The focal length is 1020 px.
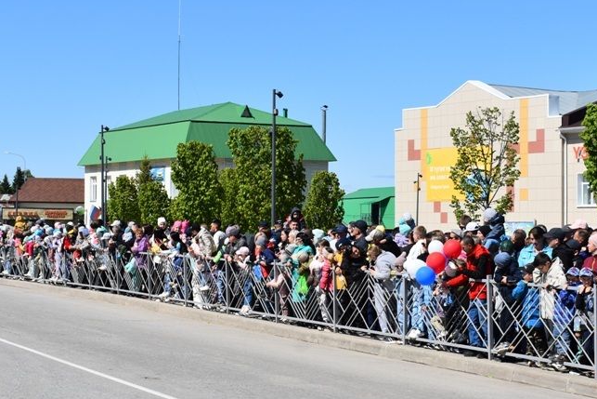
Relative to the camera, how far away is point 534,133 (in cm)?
6936

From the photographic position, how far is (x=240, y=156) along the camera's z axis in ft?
253

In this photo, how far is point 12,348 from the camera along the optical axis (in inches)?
575

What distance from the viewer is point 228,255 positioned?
20079 mm

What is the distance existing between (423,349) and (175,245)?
30.5 ft

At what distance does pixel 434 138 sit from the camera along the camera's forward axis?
251 ft

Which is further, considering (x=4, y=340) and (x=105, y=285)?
(x=105, y=285)

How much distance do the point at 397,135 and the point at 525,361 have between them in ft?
216

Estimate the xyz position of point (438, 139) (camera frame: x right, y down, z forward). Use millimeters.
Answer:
(10447, -4497, 76127)

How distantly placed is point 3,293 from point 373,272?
549 inches

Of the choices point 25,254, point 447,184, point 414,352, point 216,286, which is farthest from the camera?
point 447,184

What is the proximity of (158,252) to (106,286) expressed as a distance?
3.24m

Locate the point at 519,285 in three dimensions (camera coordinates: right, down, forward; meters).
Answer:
(2.89, 1.13, 13.38)

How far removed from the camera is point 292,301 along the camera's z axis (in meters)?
18.4

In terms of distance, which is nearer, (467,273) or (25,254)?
(467,273)

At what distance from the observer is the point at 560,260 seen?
43.2ft

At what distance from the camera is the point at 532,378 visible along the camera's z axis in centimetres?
1284

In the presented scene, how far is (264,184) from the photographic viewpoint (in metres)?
75.7

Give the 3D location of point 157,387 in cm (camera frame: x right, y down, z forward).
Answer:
(-160, 212, 1146)

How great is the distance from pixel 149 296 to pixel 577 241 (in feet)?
39.3

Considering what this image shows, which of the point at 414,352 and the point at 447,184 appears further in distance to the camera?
the point at 447,184

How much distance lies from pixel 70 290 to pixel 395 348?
1345 centimetres

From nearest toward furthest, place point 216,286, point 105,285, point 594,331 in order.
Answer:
point 594,331, point 216,286, point 105,285
